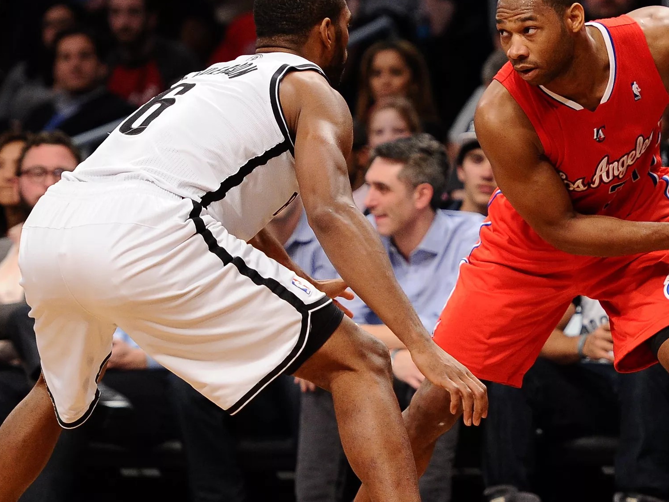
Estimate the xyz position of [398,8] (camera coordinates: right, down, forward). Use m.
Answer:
(0.40, -1.53, 17.14)

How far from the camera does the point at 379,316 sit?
5.97 m

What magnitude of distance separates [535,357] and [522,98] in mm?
1066

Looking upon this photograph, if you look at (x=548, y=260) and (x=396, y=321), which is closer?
(x=396, y=321)

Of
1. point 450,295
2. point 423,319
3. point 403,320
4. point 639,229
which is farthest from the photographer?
point 423,319

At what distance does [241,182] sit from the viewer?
21.4 feet

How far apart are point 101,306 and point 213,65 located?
96cm

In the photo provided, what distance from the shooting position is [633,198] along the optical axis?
797 centimetres

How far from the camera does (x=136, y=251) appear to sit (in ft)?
20.0

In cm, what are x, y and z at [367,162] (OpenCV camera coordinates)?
(15, -41, 1245)

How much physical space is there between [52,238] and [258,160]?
1.82ft

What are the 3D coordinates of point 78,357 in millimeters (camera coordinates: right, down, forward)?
(-615, 255, 6533)

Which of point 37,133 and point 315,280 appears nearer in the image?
point 315,280

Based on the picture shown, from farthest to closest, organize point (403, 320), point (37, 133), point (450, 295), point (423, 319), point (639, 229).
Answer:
point (37, 133) > point (423, 319) > point (450, 295) > point (639, 229) > point (403, 320)

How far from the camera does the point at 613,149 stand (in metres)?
7.51

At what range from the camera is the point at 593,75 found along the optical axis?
290 inches

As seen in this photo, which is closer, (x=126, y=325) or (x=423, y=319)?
(x=126, y=325)

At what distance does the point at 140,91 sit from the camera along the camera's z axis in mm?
16967

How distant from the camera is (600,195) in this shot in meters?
7.75

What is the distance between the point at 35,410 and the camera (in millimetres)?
6800

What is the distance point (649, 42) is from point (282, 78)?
59.7 inches

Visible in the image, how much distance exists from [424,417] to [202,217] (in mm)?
1752

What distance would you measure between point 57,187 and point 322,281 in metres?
1.30
